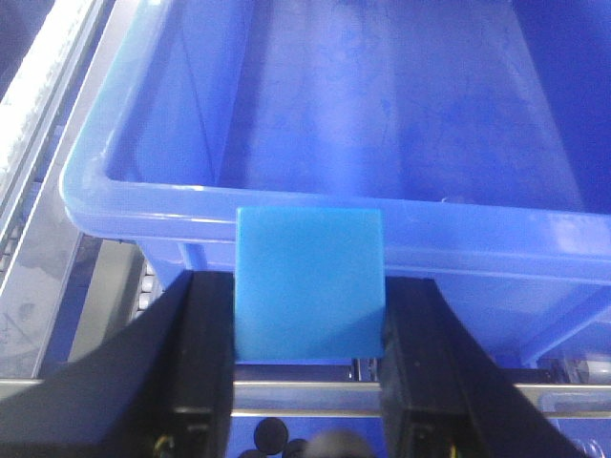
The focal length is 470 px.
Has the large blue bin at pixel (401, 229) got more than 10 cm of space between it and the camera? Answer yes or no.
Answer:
yes
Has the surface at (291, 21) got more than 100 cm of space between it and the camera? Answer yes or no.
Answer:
no
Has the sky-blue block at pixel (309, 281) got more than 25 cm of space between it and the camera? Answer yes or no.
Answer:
no
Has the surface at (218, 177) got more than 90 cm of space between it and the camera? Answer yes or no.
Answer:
no
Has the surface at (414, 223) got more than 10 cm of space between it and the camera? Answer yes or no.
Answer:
yes
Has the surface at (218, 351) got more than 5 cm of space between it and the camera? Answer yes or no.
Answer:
yes
